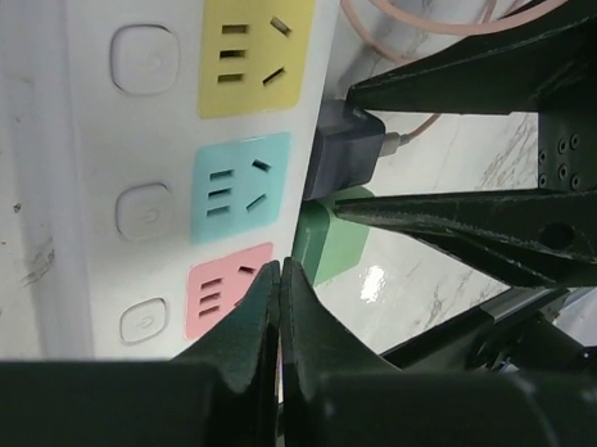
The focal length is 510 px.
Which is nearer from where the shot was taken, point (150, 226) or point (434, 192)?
point (150, 226)

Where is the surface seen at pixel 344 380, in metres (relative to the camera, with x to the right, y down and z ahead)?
(0.003, 0.010, 0.034)

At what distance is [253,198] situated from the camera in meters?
0.161

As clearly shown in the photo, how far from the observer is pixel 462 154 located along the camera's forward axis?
0.294 m

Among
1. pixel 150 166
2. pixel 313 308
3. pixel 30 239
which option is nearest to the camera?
pixel 313 308

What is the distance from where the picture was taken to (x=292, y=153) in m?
0.161

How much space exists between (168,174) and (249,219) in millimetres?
37

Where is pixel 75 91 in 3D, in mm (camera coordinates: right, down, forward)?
(-49, -29, 108)

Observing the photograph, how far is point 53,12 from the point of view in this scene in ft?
0.325

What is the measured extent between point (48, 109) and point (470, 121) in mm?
224

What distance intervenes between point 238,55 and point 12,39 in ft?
0.184

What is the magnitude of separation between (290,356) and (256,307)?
0.026 meters

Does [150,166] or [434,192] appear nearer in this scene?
[150,166]

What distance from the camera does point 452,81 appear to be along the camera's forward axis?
0.177m

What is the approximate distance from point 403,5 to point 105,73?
0.441 feet

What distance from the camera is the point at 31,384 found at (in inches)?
1.29

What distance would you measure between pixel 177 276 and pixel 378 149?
0.088 meters

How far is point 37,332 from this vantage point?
0.174 meters

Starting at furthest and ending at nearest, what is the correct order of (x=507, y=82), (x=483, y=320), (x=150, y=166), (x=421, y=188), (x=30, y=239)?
(x=483, y=320), (x=421, y=188), (x=507, y=82), (x=30, y=239), (x=150, y=166)

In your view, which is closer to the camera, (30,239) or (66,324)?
(30,239)

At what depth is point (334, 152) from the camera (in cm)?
17.6

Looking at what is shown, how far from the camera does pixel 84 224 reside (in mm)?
127

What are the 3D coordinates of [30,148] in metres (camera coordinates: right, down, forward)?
(-0.075, -0.021, 0.138)
